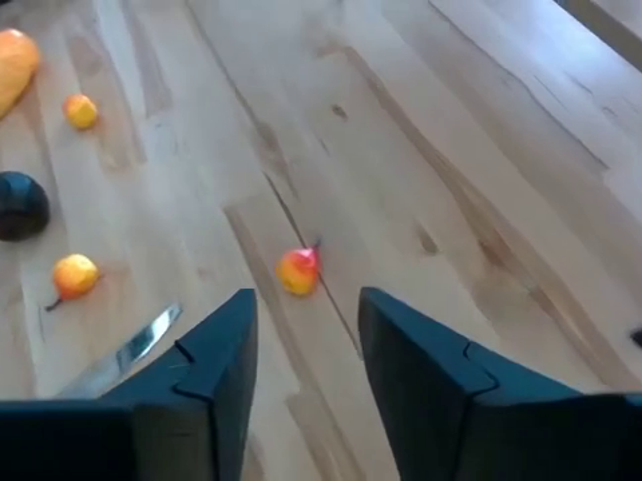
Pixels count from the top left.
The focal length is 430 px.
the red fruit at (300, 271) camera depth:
0.302 meters.
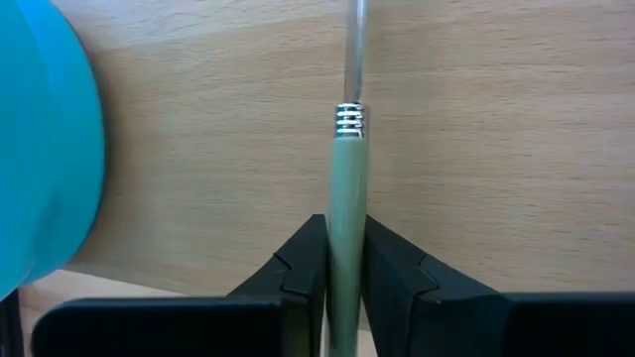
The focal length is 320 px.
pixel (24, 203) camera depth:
0.110 meters.
